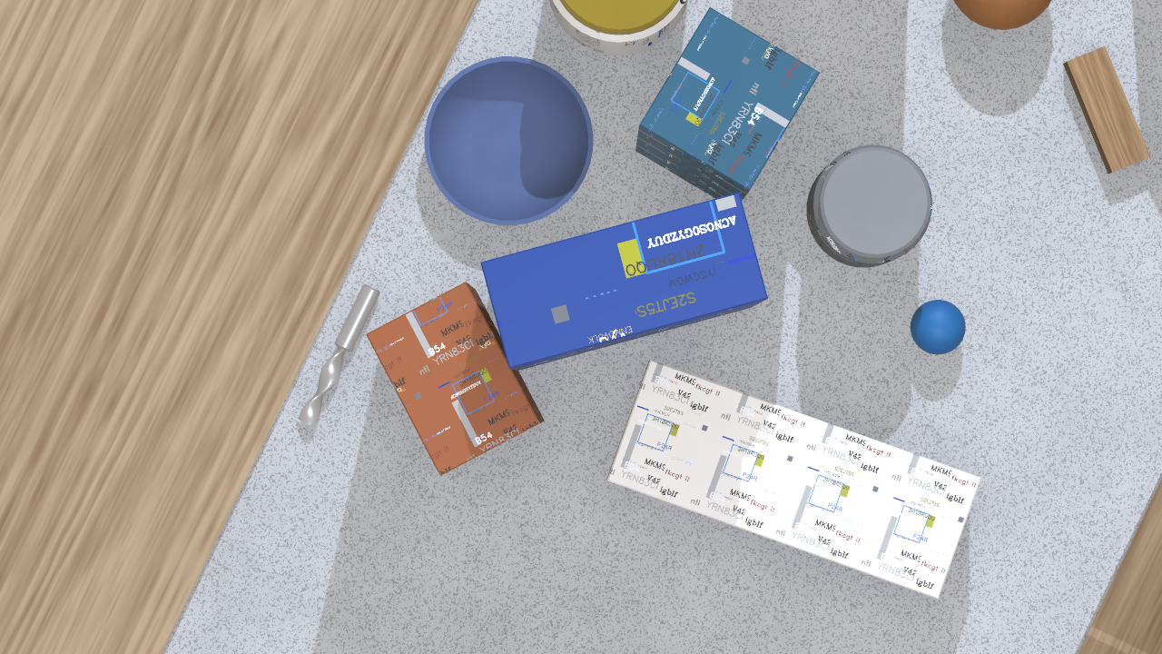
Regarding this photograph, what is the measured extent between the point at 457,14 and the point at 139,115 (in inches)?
10.75

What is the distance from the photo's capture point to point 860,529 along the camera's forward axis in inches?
82.49

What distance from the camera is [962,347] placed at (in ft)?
7.10

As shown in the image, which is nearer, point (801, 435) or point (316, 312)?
point (801, 435)

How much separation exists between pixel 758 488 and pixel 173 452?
90.6 centimetres

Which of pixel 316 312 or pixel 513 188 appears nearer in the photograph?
pixel 513 188

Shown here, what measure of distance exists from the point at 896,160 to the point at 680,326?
0.583ft

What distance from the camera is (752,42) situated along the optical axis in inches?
76.93

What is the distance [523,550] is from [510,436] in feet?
0.58

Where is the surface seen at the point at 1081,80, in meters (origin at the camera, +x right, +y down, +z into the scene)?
(0.305, -0.150, 2.149)

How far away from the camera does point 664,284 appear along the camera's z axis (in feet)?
6.37

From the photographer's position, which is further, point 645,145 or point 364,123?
point 364,123

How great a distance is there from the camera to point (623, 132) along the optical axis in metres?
2.17

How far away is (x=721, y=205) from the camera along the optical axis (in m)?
1.94

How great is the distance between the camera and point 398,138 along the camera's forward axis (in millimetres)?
2892

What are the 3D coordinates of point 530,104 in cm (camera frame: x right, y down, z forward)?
(-3.1, -13.7, 216.4)

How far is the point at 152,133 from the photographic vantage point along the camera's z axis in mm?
2893
